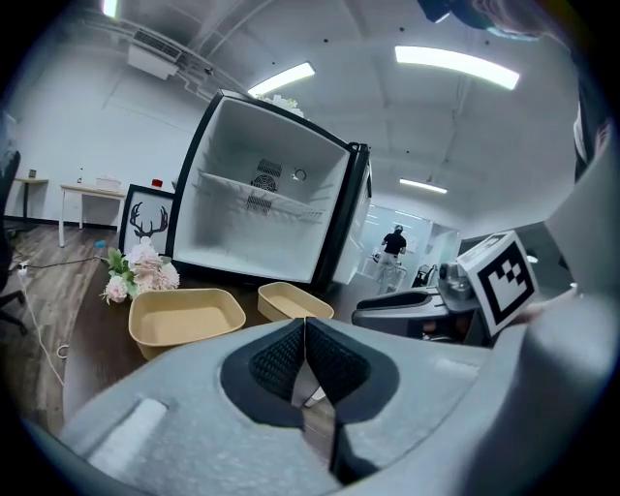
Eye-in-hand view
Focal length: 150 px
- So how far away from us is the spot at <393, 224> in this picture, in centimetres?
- 388.7 centimetres
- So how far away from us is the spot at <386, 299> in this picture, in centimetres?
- 17.9 centimetres
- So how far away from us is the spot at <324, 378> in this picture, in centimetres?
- 7.4 centimetres
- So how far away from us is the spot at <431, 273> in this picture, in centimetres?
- 350.9 centimetres
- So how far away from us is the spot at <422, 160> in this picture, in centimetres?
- 289.2 centimetres
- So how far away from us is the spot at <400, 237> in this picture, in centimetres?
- 261.5 centimetres
